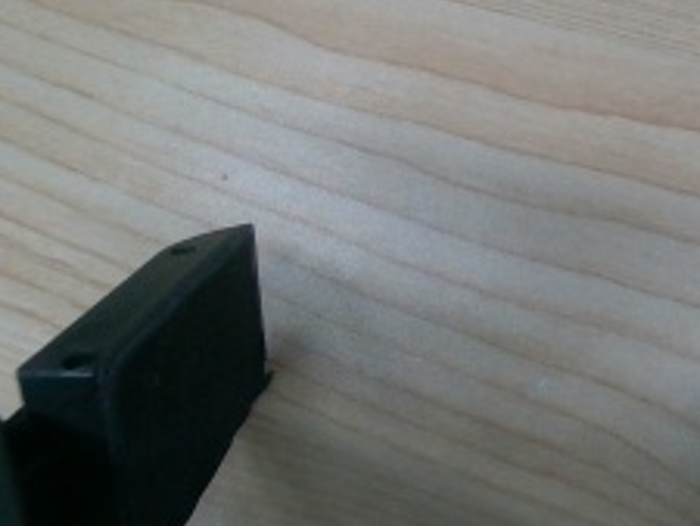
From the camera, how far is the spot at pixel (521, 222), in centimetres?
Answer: 10.8
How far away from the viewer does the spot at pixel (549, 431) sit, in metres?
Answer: 0.093
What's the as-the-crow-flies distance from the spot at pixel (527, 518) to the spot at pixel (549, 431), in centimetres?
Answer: 1.2
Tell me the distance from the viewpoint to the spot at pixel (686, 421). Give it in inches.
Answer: 3.5
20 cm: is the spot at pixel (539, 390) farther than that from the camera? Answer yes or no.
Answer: No
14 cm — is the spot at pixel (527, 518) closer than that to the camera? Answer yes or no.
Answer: Yes
